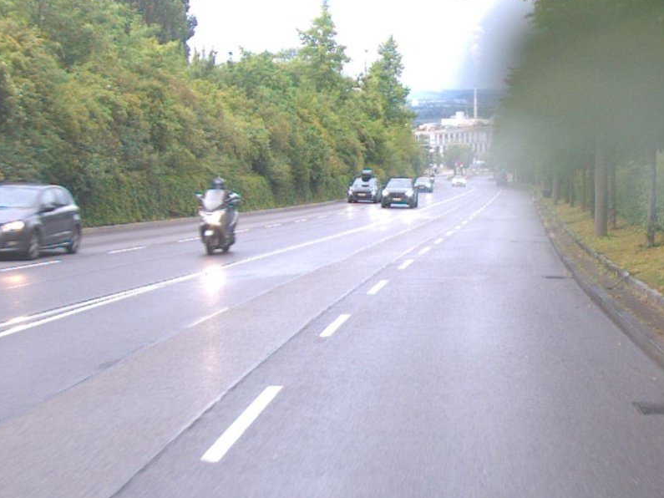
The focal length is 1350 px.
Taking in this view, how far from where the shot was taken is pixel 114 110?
140 feet

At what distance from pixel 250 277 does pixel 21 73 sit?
15.1m

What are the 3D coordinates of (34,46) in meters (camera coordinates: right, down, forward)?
(-8.72, -5.70, 40.56)

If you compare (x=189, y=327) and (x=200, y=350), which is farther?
(x=189, y=327)

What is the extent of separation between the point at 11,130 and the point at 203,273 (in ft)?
43.7

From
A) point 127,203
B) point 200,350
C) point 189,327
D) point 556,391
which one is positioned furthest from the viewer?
point 127,203

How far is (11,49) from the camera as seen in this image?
35553 mm

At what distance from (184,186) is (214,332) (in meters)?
37.4

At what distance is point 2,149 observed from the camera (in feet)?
110

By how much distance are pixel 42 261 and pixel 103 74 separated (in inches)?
838

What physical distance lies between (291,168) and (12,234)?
49521 mm

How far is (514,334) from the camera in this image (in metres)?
14.4

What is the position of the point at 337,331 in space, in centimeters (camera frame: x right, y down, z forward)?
(7, 84, 1469)

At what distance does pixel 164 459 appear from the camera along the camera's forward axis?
7.84 m

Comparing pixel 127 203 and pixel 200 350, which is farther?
pixel 127 203

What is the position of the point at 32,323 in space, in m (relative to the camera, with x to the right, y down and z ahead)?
(-3.24, 0.77, 15.15)

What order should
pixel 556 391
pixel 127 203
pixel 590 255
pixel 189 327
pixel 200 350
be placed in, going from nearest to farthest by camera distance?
pixel 556 391 → pixel 200 350 → pixel 189 327 → pixel 590 255 → pixel 127 203

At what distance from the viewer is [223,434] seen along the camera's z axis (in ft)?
28.4

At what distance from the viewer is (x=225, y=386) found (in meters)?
10.6

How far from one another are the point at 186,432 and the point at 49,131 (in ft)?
97.4

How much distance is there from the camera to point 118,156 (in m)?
43.9

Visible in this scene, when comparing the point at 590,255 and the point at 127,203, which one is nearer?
the point at 590,255

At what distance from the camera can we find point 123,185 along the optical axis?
43.7m
